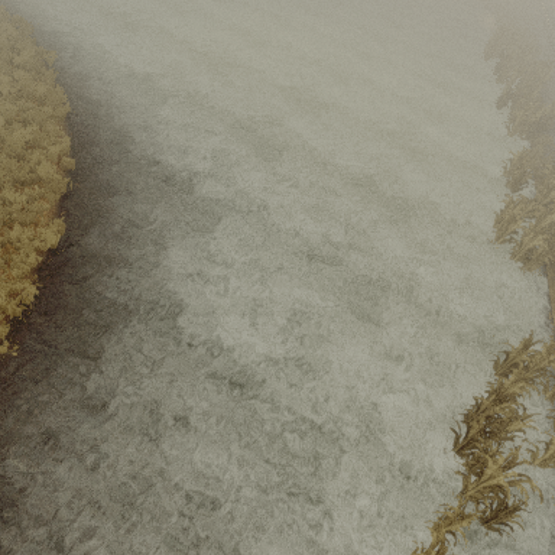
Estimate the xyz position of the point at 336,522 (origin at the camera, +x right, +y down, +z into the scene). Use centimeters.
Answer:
(97, 434, 894)

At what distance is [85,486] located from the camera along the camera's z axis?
7.75 meters

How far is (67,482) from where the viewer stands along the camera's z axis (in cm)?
768

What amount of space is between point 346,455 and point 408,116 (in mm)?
18816

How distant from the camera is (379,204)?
16.9m

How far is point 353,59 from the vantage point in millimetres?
27662

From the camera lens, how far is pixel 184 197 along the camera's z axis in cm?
1366

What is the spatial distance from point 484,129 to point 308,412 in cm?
2100

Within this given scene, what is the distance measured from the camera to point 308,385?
1071cm

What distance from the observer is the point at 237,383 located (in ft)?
33.1

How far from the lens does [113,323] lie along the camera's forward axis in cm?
994

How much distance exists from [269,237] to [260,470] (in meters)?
6.68

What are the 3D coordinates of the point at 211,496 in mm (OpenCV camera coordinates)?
(-1211, 3805, 8421)

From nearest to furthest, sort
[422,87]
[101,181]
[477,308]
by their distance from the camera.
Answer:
[101,181] → [477,308] → [422,87]

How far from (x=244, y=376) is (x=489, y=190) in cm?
1496

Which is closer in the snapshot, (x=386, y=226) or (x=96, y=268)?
(x=96, y=268)

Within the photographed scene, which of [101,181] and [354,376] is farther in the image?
[101,181]

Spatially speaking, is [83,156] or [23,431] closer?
[23,431]

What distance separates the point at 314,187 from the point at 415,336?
20.6ft

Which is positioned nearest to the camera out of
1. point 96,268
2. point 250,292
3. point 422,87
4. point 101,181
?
point 96,268

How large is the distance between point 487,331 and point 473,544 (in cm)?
598

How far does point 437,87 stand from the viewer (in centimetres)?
2809

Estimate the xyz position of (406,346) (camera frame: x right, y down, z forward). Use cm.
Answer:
(320, 169, 1256)
